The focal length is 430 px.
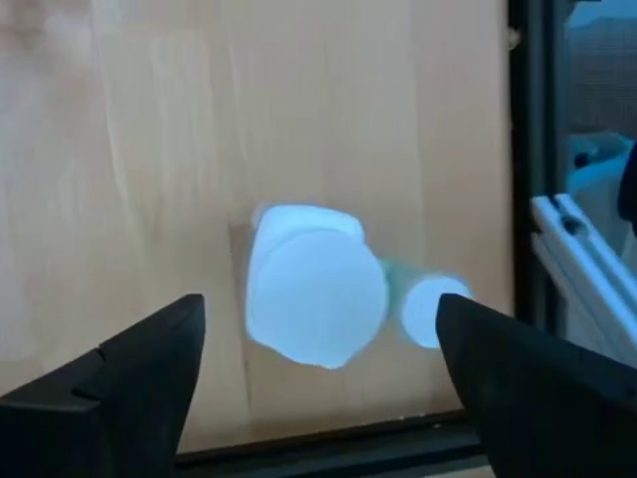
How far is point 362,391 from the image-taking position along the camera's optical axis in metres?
0.22

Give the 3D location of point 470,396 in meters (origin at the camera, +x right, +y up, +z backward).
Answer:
(0.031, -0.032, -0.090)

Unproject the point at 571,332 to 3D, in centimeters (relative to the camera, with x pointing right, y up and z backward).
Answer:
(12.5, -4.7, -22.4)

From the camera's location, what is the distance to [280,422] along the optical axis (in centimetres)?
21.4

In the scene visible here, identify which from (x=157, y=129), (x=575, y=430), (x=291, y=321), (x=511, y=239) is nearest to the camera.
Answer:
(x=575, y=430)

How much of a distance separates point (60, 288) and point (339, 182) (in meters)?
0.14

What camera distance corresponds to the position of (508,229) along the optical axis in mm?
229

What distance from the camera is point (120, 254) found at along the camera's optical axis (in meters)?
0.19

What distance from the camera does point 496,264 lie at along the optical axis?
0.751ft

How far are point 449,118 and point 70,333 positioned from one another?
0.676ft

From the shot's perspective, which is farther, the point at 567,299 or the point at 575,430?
the point at 567,299

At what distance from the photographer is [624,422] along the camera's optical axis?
58 millimetres

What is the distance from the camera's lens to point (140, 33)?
0.18m

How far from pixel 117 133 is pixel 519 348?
0.573 feet

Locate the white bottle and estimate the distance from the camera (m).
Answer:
(313,287), 0.121 m

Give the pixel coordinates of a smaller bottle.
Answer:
(431, 308)

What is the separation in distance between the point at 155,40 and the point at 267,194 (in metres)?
0.08

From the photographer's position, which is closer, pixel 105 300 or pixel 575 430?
pixel 575 430

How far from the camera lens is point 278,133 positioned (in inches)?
7.77
